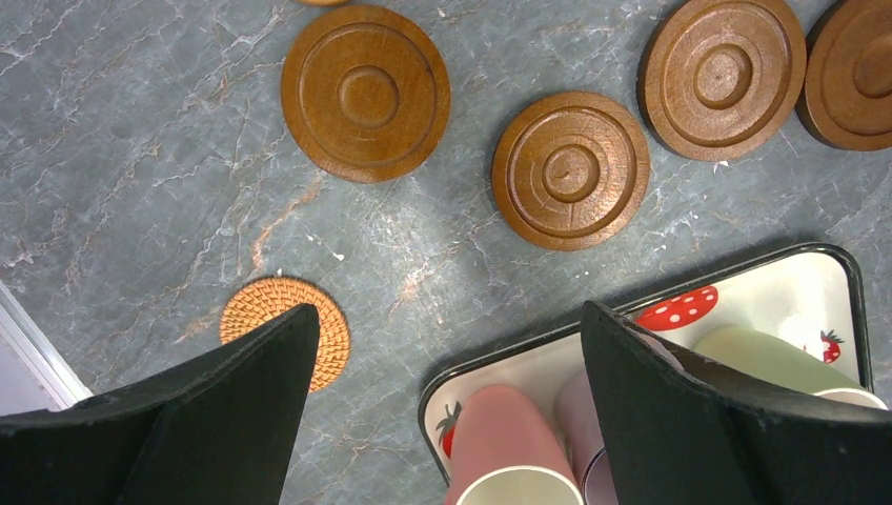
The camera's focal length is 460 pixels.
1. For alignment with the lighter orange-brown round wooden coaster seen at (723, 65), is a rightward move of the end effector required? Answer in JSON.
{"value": true}
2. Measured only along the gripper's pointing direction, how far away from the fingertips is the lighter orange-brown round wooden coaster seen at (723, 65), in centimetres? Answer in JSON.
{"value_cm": 20.5}
